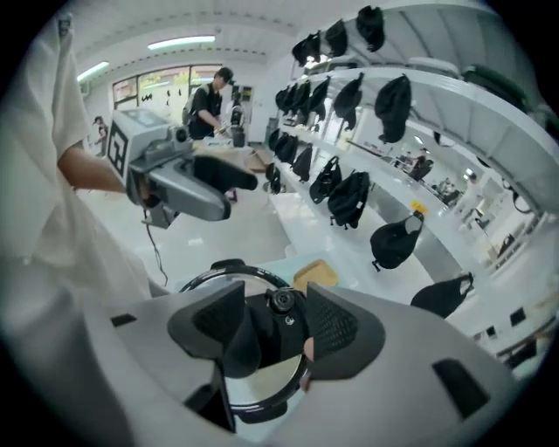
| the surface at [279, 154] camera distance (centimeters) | 111.3 |
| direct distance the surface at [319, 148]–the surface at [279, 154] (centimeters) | 46.3 |
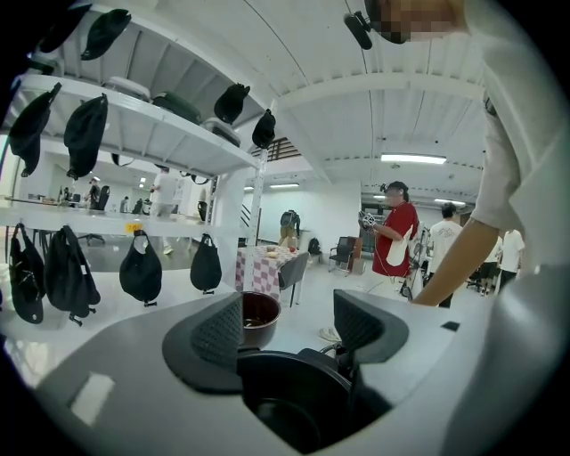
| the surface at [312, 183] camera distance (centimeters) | 460.6 |
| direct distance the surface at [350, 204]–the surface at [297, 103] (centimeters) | 341.7 |
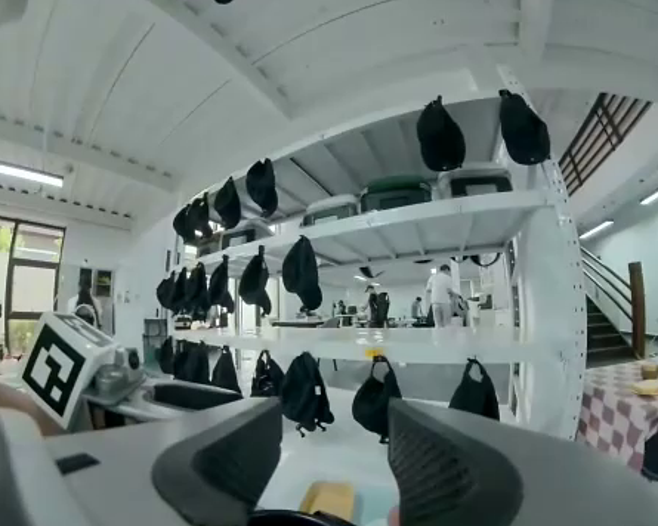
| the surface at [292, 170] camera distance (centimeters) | 113.2 |
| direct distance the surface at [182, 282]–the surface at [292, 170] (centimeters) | 89.3 |
